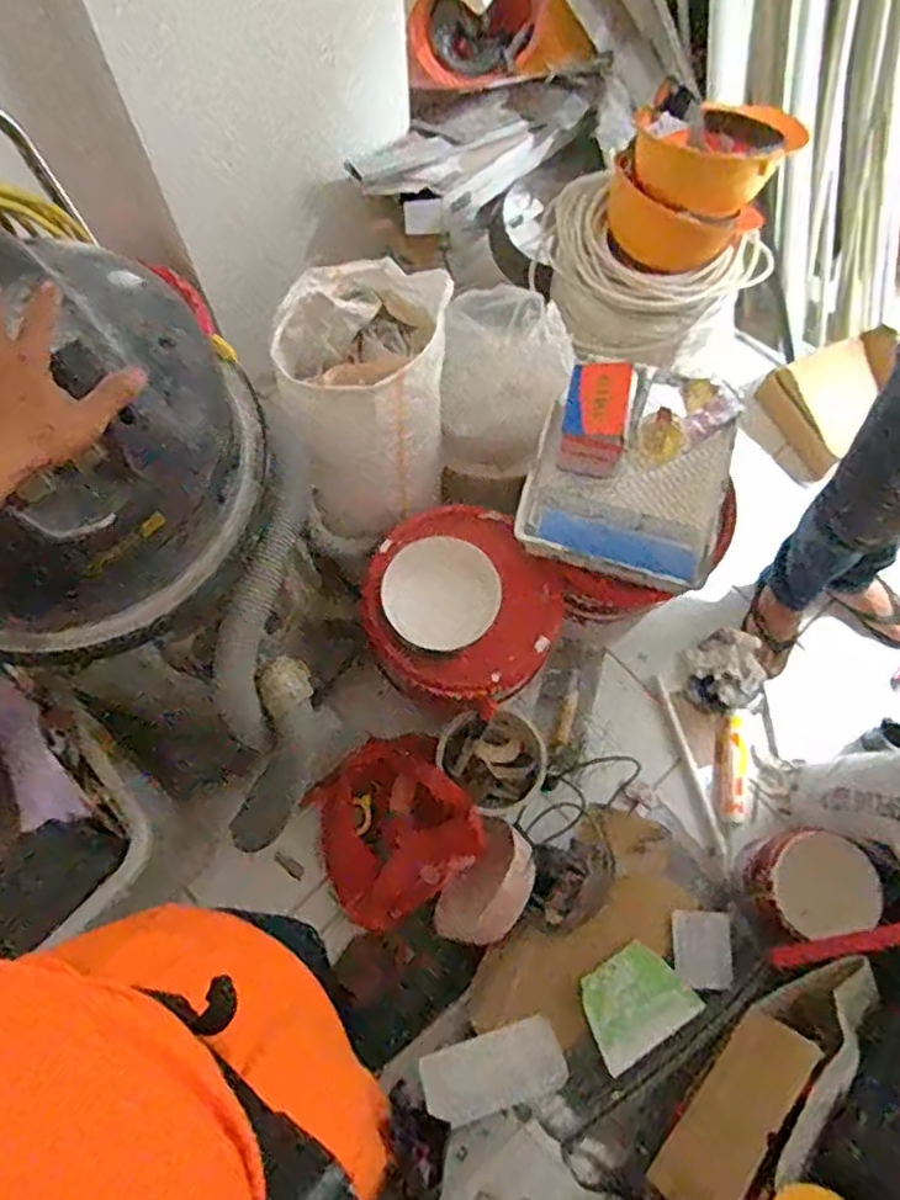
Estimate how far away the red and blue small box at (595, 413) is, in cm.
108.5
